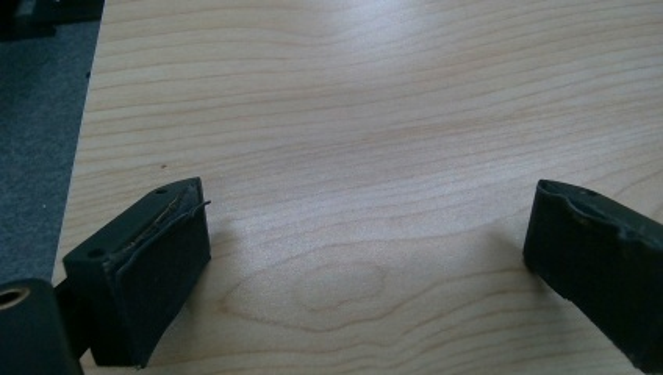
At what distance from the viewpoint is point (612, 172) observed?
141mm

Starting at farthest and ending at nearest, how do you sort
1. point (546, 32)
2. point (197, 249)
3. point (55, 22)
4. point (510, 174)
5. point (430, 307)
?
point (55, 22)
point (546, 32)
point (510, 174)
point (430, 307)
point (197, 249)

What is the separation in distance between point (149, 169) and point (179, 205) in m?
0.07

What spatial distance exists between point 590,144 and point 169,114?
0.613 ft

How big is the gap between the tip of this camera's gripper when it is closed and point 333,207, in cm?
2.4

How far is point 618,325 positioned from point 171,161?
152 millimetres

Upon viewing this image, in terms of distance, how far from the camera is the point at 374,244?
0.13 meters

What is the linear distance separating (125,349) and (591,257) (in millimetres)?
101

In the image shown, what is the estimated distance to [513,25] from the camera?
0.18 meters

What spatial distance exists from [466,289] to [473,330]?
0.01 m

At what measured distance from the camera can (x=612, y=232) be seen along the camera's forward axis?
0.07 m

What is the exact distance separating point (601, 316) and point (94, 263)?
10.5cm

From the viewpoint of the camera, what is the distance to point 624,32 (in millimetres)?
175

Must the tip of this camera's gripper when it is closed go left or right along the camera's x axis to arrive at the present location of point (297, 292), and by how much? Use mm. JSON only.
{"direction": "left", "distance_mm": 22}

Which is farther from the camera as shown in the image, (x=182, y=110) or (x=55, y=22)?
(x=55, y=22)

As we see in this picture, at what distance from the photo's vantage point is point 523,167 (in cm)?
14.2

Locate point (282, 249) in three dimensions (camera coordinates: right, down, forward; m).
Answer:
(-0.018, 0.024, 0.128)

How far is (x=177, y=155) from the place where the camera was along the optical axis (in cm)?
14.4

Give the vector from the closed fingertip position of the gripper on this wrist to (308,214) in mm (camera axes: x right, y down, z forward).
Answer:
(-19, 4, 21)

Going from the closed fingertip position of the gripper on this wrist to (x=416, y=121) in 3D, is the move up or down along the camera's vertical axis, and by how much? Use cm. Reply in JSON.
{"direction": "up", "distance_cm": 3.6}

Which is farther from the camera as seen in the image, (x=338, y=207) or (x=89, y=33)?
(x=89, y=33)

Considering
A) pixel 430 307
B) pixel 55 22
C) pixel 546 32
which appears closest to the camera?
pixel 430 307

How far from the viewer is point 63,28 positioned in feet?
3.38

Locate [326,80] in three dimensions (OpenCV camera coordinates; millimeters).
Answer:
(-2, -51, 161)

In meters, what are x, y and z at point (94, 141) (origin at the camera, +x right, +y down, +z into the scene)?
(-0.103, -0.020, 0.146)

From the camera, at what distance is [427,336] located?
0.12m

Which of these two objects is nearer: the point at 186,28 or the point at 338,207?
the point at 338,207
